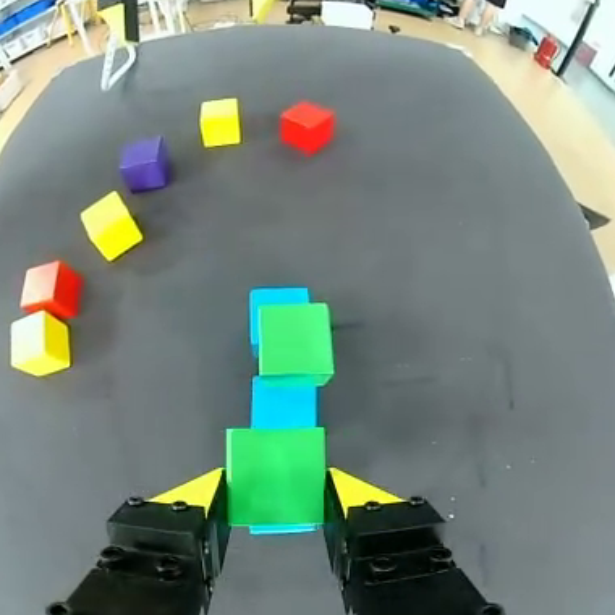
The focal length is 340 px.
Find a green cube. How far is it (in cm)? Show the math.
Position in the image: (275, 466)
Edges: (225, 480), (326, 480)
Size in pixels = 326 − 225 = 101 px
Physical size ≈ 2.9 cm
Depth = focal length × physical size / size in pixels = 340 × 2.9 / 101 = 9.8 cm
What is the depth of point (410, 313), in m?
0.206
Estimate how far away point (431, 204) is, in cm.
23.2
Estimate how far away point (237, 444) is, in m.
0.097
